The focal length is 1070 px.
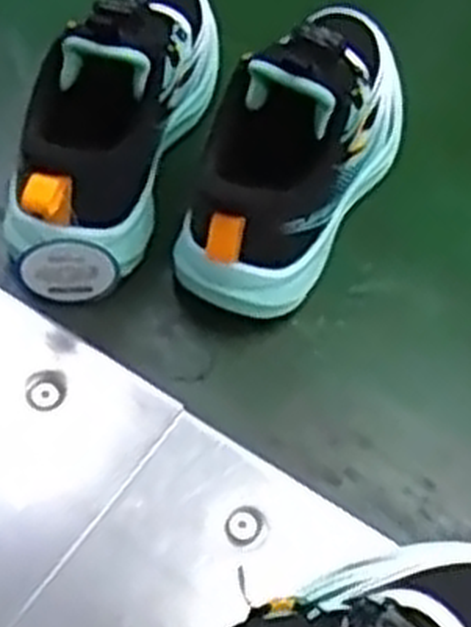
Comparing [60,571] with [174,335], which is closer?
[60,571]

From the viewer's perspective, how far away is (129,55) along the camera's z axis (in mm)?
501

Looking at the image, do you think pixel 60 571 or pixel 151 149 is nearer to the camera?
pixel 60 571

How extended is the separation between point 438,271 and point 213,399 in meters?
0.15

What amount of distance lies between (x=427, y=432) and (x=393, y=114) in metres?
0.18

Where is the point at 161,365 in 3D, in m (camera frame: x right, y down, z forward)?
(-0.036, 0.025, 0.526)

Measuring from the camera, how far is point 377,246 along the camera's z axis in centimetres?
57.6

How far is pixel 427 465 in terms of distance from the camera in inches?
20.20

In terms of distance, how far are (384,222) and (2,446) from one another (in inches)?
9.32

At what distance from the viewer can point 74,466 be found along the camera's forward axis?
1.570ft

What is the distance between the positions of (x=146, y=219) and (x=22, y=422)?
0.12m

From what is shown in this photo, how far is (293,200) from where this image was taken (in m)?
0.50

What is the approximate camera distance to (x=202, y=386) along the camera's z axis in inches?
20.56

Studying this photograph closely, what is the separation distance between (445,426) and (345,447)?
0.177 feet

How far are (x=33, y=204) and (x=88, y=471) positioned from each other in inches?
4.72

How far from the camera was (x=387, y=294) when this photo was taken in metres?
0.56

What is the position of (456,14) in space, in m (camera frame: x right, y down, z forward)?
(0.245, -0.332, 1.155)

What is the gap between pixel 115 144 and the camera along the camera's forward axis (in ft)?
1.64

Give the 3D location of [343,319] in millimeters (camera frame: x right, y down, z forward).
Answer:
(56, 3, 551)

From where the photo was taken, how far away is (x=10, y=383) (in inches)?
19.70
